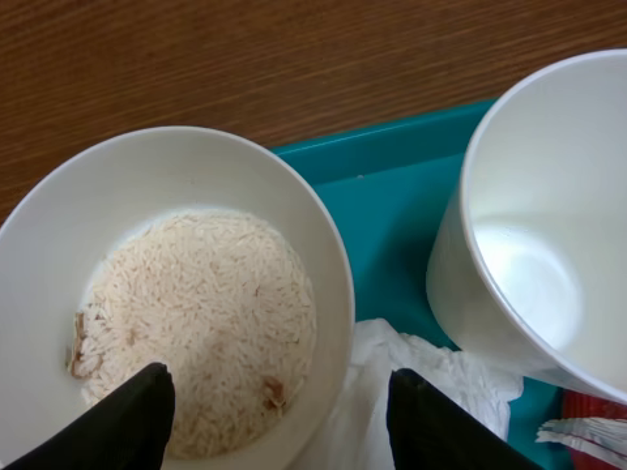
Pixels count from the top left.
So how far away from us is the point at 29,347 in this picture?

about 5.2 inches

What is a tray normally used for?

Carrying food and dishes

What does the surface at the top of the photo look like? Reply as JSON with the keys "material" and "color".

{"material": "wood grain", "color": "brown"}

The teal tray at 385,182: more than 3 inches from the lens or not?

yes

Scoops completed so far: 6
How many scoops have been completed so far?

6 scoops

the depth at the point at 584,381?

about 3.2 inches

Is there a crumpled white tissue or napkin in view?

Yes, there is a crumpled white one near the bottom of the photo.

